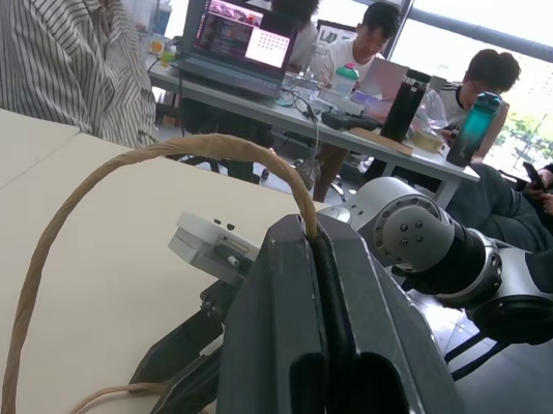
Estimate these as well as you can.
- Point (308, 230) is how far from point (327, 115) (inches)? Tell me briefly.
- Straight line: 45.3 inches.
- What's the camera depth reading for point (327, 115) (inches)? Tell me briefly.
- I'd estimate 46.9 inches.
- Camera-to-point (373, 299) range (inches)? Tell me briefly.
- Roughly 2.6 inches.
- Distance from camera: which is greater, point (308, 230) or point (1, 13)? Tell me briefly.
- Point (1, 13), I'd say.
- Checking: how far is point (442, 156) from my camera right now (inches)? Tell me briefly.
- That's 49.6 inches.
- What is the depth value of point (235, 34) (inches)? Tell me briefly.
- 52.7 inches, roughly.
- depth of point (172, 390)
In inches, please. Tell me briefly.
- Its depth is about 9.0 inches.
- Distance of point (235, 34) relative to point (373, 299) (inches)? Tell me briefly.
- That's roughly 55.6 inches.
